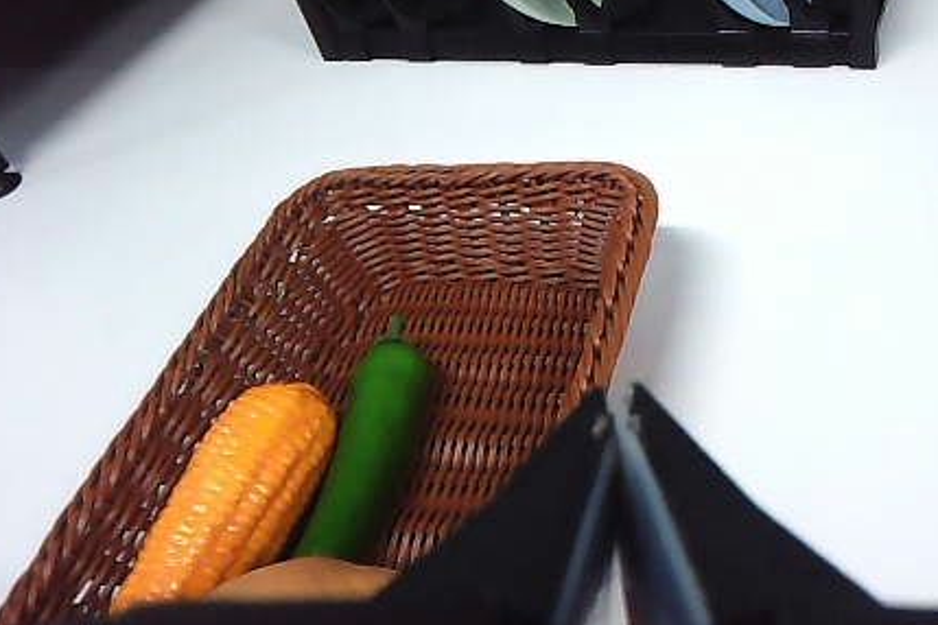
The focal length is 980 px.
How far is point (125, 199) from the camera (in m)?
0.644
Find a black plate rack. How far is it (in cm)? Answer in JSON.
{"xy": [405, 5], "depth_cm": 71.4}
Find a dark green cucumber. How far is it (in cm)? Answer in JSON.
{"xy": [379, 431], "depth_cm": 39.6}
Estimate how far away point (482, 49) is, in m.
0.687
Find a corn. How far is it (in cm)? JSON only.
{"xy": [248, 481], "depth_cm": 36.4}
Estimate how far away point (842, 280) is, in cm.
47.0
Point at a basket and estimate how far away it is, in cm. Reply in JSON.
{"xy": [510, 267], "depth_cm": 49.0}
